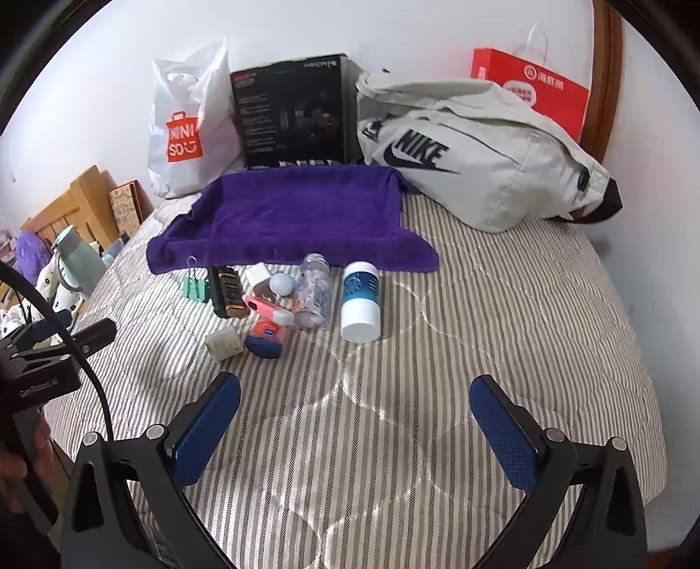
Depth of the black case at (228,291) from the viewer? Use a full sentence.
The image puts the black case at (228,291) at a depth of 27.9 cm.
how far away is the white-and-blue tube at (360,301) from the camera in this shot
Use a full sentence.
Relative to the camera, the white-and-blue tube at (360,301) sits at a depth of 23.9 cm.
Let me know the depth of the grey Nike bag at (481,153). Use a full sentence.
In camera coordinates, the grey Nike bag at (481,153) has a depth of 28.2 cm.
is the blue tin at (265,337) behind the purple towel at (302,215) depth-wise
No
